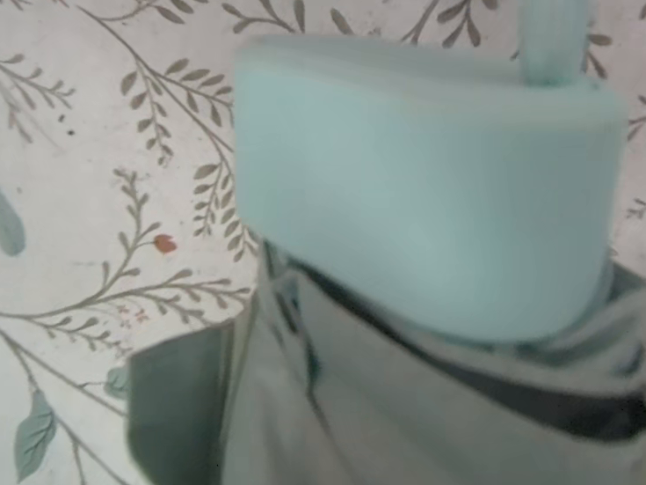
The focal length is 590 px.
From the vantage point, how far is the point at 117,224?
0.590ft

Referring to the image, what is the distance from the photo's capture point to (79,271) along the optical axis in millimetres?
186

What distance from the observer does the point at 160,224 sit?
0.578 feet

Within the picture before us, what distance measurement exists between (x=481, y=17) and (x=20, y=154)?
0.442ft

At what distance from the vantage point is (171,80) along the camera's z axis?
0.165m

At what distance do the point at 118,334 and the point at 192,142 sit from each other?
6.0cm

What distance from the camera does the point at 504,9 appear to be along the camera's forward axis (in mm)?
139

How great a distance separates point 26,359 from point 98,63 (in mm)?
88

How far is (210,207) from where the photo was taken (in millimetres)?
171

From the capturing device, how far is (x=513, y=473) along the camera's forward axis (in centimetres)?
6.7

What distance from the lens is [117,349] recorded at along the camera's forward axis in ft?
0.621

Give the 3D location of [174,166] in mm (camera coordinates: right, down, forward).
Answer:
(-40, -21, 171)

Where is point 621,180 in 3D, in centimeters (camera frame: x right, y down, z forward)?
(7.7, -1.5, 14.2)

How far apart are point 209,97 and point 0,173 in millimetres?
68

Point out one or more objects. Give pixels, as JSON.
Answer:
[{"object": "mint green umbrella", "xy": [424, 202]}]
